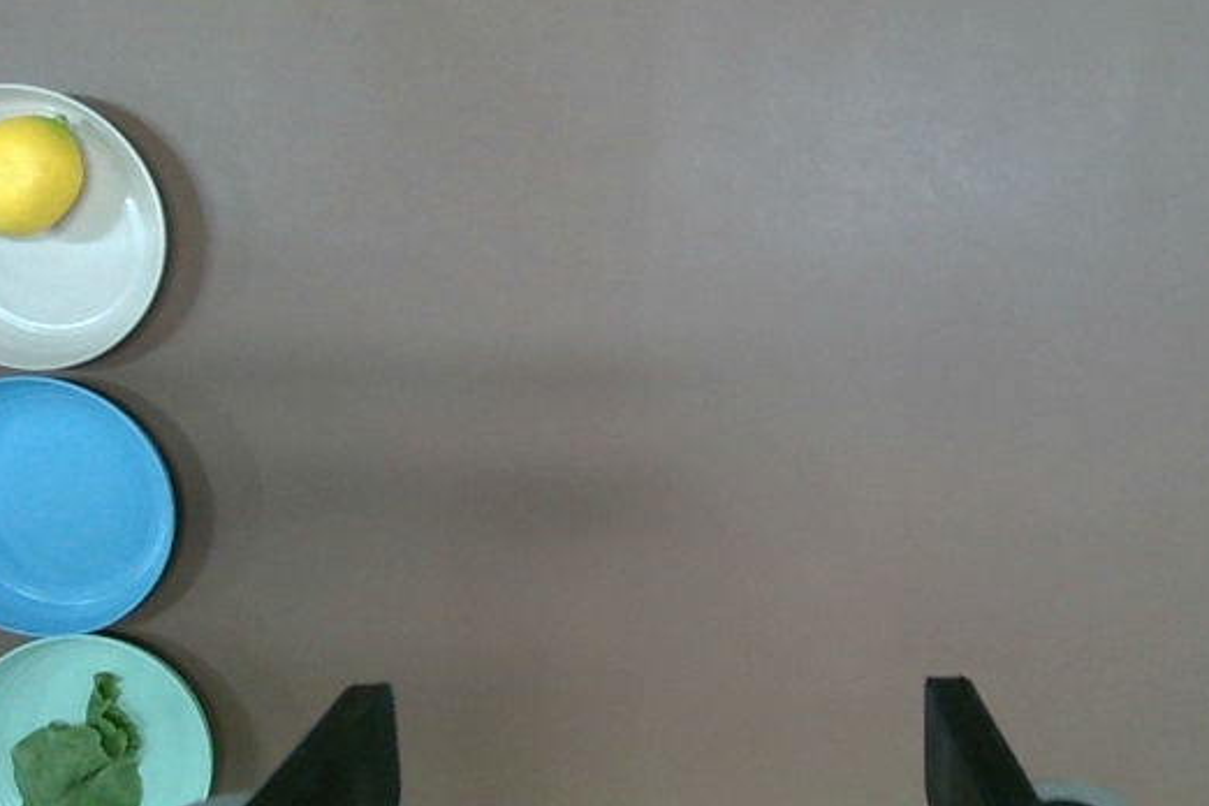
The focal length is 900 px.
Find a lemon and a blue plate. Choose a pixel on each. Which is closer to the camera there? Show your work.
Lemon: pixel (31, 165), depth ≈ 56.7 cm
Blue plate: pixel (77, 510), depth ≈ 66.3 cm
Depths: 56.7 < 66.3
Closer: lemon
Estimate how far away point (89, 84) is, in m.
0.634
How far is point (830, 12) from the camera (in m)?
0.618
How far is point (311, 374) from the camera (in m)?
0.656
